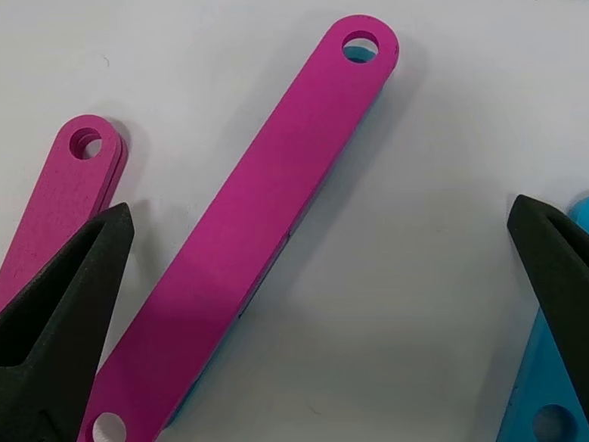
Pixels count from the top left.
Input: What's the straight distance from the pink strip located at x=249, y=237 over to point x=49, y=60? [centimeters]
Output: Roughly 8.5 centimeters.
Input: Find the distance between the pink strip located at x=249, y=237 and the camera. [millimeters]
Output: The camera is 119 millimeters from the pink strip located at x=249, y=237.
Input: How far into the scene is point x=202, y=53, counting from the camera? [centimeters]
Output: 14.4 centimeters.
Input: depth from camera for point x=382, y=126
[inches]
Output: The camera is 5.4 inches from point x=382, y=126.
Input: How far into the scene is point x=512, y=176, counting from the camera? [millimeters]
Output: 133 millimeters.
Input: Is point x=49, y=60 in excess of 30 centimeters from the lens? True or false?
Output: false
